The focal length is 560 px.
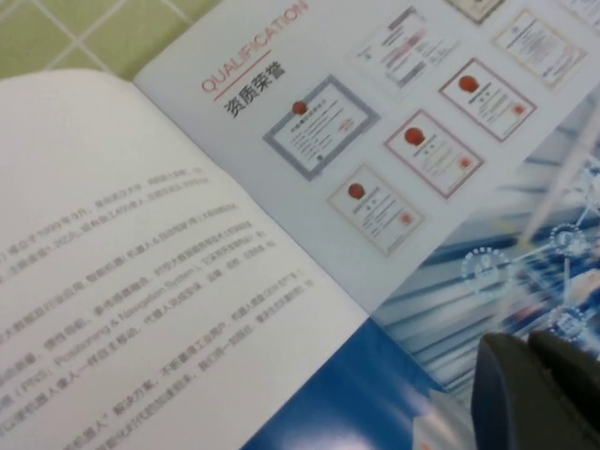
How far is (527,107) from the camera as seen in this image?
27.4cm

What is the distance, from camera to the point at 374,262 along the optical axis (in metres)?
0.26

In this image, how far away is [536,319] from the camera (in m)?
0.25

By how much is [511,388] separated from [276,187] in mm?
182

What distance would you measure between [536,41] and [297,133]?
126mm

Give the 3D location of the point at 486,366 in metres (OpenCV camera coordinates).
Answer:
(0.036, 0.025, 0.107)

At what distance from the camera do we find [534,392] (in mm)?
86

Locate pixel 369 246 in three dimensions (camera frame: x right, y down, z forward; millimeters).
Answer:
(34, 6, 260)

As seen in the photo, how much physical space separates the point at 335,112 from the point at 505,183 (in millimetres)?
88

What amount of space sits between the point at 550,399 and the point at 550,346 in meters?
0.02

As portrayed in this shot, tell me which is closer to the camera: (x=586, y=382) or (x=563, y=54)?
(x=586, y=382)

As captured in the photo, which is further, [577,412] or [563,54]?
[563,54]

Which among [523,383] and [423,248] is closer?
[523,383]

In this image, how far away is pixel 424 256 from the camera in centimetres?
26.2

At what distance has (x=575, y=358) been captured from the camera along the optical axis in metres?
0.10

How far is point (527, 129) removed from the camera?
268 millimetres

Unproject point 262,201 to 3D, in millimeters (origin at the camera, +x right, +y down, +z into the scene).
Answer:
(-15, -15, 261)

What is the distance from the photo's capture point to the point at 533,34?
282mm

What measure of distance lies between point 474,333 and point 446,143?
0.09 metres

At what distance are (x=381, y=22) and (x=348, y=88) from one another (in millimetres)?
37

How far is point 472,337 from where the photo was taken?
0.25m
